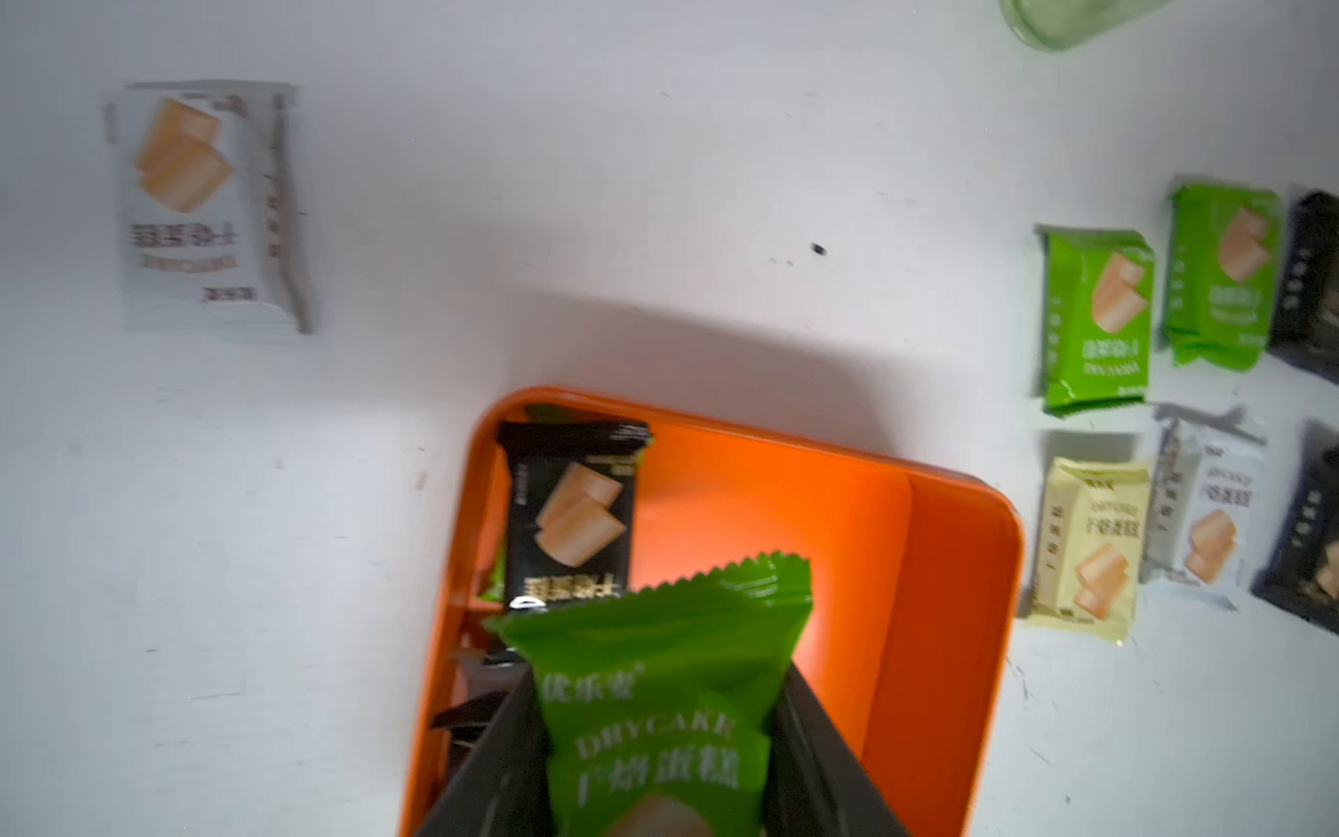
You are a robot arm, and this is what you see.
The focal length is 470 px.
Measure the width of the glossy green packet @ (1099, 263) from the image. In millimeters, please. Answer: 46 millimeters
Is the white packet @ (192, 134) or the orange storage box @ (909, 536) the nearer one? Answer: the white packet
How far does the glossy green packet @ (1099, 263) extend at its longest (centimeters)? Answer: 7.5 centimeters
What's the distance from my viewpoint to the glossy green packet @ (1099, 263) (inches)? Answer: 8.0 inches
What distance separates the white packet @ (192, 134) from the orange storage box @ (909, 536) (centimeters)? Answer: 30.6 centimeters
